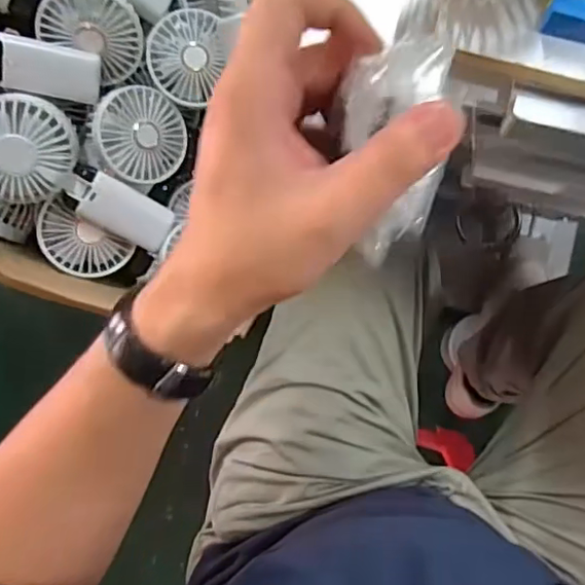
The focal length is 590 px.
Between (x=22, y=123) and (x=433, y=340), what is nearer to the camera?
(x=22, y=123)

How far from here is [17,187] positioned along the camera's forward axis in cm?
53.4

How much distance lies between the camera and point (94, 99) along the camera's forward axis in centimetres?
56.9

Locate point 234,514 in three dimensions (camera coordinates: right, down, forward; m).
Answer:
(-0.047, 0.196, 0.531)

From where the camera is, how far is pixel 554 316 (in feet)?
1.861

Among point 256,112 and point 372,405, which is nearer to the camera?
point 256,112

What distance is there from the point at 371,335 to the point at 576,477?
0.214 m

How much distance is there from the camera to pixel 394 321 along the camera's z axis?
0.551m

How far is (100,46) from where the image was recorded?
565 millimetres

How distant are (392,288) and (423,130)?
12.87 inches

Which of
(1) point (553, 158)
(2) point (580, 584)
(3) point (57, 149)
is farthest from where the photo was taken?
(3) point (57, 149)

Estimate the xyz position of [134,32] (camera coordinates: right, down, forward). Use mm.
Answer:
(-144, -243, 570)

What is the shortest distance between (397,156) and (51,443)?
0.713 feet

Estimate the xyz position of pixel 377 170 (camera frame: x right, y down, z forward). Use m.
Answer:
(0.034, -0.047, 0.225)

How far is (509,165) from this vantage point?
1.335 ft

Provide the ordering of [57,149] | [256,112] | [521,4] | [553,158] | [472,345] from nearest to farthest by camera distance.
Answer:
[256,112]
[521,4]
[553,158]
[57,149]
[472,345]

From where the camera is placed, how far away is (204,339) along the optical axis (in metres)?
0.264

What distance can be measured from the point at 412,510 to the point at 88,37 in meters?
0.498

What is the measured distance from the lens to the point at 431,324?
1.097 m

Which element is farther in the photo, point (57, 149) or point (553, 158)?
point (57, 149)

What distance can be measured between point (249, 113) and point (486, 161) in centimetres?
23.4

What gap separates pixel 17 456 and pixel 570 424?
422 mm

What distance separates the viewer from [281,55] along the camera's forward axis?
0.233m
